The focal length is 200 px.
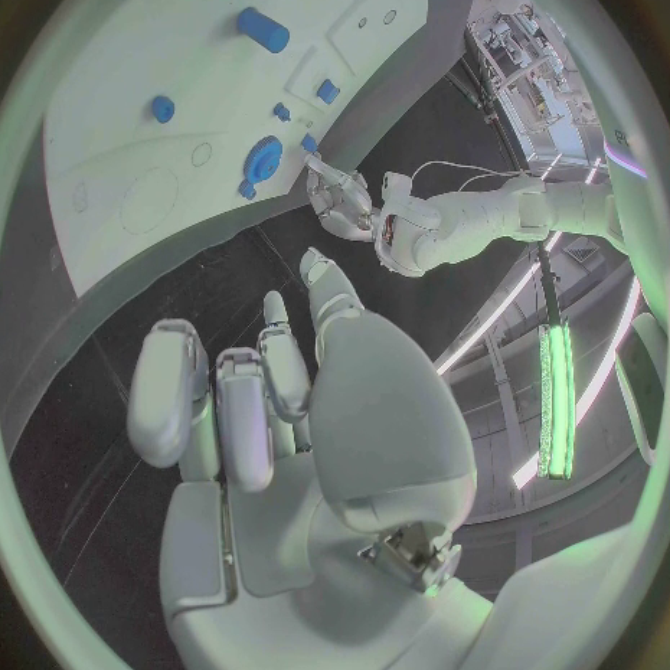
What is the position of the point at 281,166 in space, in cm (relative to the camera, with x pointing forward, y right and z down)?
(28.0, -9.0, -23.4)

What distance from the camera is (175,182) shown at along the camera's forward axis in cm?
12.8

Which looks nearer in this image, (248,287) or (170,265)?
(170,265)

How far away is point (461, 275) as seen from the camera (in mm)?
1066

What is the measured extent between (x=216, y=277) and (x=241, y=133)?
63.7 cm

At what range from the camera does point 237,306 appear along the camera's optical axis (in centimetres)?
74.8

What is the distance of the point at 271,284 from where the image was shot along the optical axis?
875 millimetres

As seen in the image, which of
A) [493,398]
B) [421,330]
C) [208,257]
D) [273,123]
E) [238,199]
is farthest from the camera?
[493,398]

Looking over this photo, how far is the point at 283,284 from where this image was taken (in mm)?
926

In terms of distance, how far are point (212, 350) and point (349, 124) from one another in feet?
2.47

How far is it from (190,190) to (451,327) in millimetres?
1453

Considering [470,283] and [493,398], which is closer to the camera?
[470,283]

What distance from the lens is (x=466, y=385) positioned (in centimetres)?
242.4

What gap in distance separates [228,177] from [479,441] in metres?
3.23

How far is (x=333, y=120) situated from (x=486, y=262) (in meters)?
1.25

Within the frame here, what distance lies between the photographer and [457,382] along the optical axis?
8.209ft

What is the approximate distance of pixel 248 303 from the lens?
788 mm

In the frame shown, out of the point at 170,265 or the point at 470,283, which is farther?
the point at 470,283

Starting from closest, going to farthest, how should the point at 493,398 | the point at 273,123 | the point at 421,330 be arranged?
1. the point at 273,123
2. the point at 421,330
3. the point at 493,398

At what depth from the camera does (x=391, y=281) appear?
1087 mm

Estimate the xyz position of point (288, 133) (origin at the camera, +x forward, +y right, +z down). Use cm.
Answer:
(22.1, -6.5, -23.7)

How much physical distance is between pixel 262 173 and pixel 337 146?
268mm

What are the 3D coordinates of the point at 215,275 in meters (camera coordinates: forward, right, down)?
(0.668, -0.474, -0.189)
